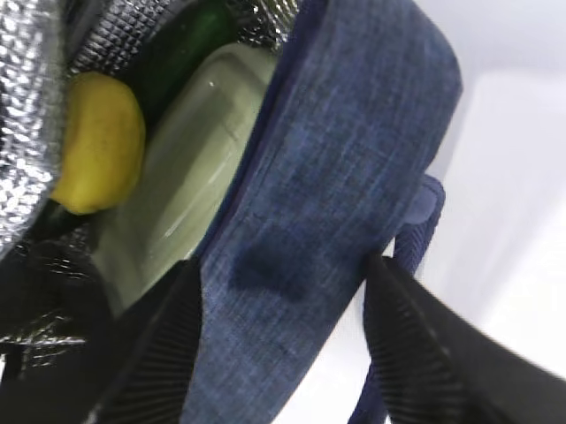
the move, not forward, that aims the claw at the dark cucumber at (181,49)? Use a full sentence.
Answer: The end effector points straight at the dark cucumber at (181,49) after shifting 2.1 inches to the left and 1.8 inches up.
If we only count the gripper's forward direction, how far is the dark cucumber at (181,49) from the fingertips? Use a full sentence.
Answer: For the fingertips to be even with the dark cucumber at (181,49), the arm must advance 6.5 inches.
